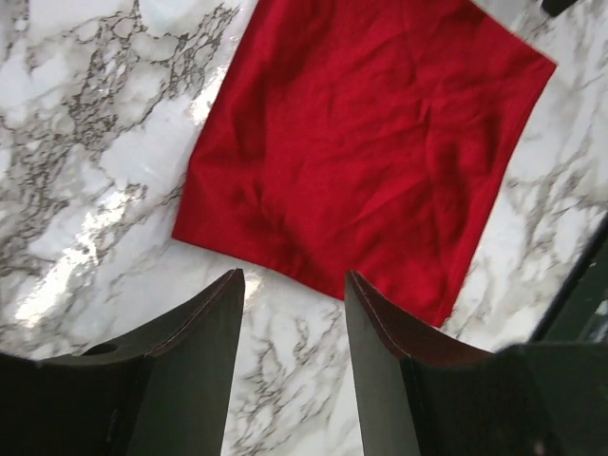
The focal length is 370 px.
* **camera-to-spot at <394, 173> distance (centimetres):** 27.7
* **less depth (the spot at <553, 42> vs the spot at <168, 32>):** spot at <168, 32>
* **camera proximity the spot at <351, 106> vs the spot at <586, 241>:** spot at <351, 106>
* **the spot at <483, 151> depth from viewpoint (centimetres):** 30.4
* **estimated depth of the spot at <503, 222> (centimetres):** 32.7
